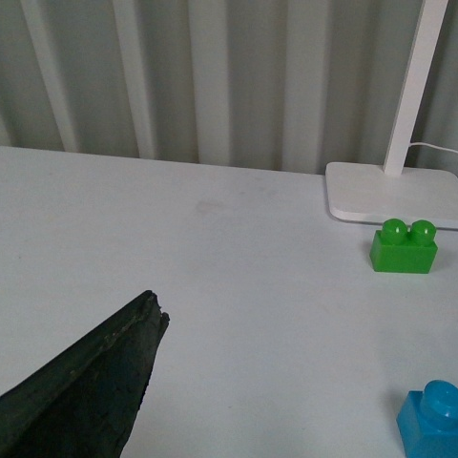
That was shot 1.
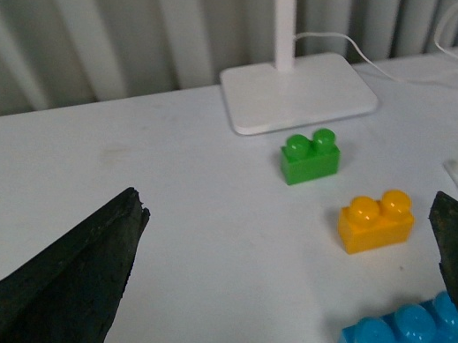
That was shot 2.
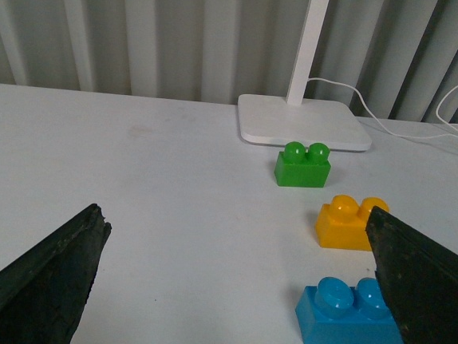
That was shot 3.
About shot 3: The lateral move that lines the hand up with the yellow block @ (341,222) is 13.6cm right.
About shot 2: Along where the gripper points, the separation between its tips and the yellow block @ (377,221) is 16.7cm.
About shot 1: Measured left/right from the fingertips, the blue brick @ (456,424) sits 10.4cm right.
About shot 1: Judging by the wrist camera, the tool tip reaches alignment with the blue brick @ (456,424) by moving down.
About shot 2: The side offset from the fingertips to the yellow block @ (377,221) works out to 11.0cm right.
